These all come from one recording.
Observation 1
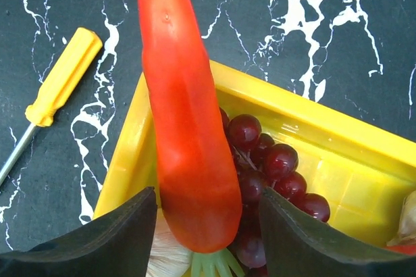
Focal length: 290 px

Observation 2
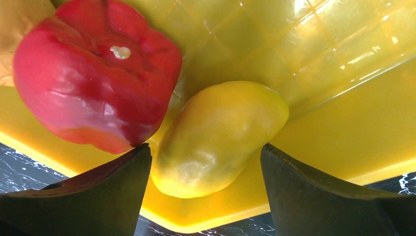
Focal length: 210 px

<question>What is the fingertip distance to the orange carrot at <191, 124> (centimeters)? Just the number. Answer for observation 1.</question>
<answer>4.7</answer>
